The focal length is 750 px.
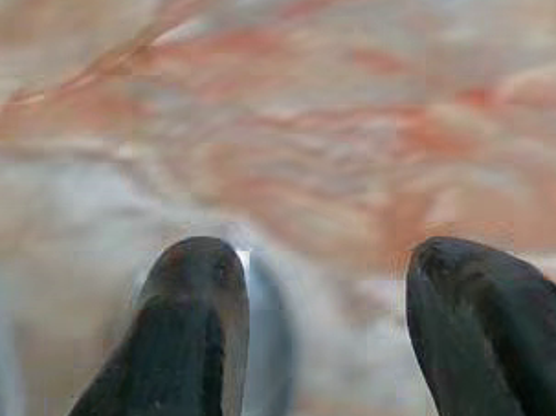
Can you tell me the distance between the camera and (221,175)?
0.767ft

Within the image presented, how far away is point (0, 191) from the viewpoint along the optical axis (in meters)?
0.222

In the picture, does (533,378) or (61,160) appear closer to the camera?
(533,378)

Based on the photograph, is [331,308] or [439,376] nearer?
[439,376]

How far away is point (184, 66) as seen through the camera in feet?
0.945

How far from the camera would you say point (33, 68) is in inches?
11.09

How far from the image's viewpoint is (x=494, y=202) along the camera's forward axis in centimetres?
23.0

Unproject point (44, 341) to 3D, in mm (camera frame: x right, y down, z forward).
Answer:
(-56, 32, 175)

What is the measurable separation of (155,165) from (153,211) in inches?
0.93

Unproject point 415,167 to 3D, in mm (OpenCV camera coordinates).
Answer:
(44, -13, 242)

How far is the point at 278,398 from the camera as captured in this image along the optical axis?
0.545 ft

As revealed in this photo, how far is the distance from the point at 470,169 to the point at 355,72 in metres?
0.070

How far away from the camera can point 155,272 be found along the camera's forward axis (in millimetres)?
98

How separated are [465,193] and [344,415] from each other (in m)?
0.096

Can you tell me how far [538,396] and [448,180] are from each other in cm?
17.7

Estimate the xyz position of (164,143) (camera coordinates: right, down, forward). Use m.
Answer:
(-0.038, -0.021, 0.246)

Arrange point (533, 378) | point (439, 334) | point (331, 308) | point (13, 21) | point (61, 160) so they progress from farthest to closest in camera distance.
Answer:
point (13, 21), point (61, 160), point (331, 308), point (439, 334), point (533, 378)

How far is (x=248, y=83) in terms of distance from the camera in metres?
0.280

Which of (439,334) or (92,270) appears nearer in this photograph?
(439,334)

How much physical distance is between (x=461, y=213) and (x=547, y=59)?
0.114 metres

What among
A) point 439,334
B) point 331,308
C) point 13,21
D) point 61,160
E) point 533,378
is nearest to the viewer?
point 533,378

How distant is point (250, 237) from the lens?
211 mm

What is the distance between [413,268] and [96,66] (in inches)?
8.28
